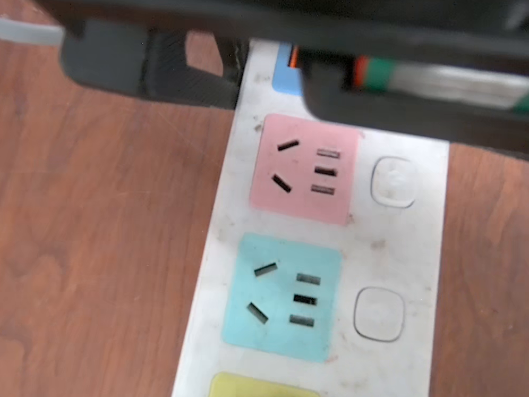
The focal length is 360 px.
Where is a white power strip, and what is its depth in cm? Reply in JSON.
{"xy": [373, 376], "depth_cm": 10.6}
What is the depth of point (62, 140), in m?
0.16
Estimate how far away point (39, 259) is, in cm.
14.6
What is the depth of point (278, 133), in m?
0.12
